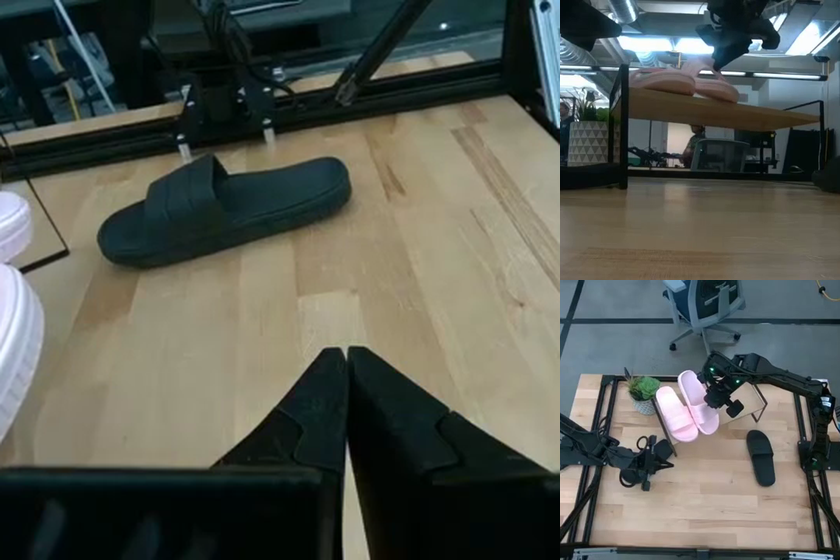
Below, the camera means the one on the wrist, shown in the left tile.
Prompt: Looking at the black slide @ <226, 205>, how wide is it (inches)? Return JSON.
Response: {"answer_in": 3.5}

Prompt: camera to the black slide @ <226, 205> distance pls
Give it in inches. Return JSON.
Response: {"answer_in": 17.8}

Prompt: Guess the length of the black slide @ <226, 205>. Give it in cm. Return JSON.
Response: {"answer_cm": 23.6}

